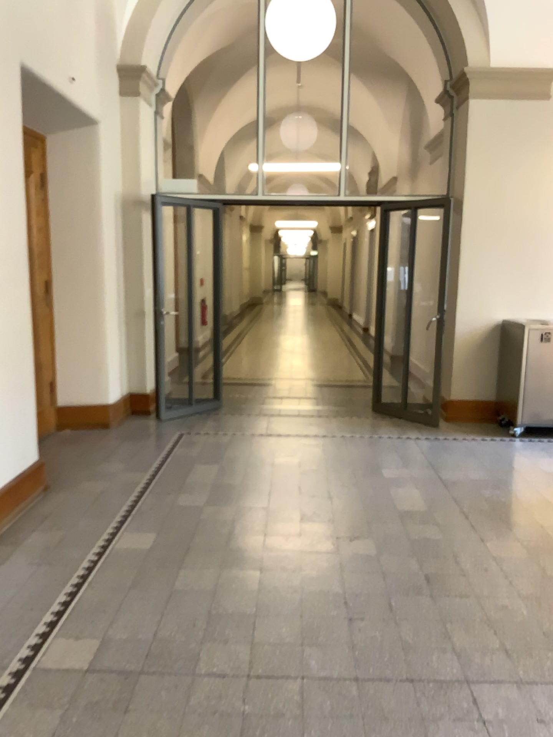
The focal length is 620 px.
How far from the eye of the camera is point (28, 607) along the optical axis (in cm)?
269

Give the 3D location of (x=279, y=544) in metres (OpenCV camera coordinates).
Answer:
(0.02, 0.99, 3.35)

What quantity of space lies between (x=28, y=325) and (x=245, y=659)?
249 centimetres

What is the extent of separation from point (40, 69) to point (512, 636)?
4.15 m

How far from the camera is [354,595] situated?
2.82m

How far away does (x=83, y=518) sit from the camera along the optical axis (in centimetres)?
365

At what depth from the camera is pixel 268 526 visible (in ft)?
11.7

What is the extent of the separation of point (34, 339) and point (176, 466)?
4.66ft

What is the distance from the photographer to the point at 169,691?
2.19m

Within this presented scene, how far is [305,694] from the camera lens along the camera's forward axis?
218 centimetres

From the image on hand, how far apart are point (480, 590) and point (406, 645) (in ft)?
2.03

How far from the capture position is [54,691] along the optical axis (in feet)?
7.14

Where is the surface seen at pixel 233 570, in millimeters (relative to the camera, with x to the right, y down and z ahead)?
(-208, 1037, 3062)

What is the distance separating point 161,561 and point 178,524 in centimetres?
46

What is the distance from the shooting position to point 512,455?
15.9 ft

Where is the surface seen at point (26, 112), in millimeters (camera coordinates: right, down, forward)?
(-1710, -1702, 4246)

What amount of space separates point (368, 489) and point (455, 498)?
0.56m

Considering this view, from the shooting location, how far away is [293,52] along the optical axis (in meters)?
4.26
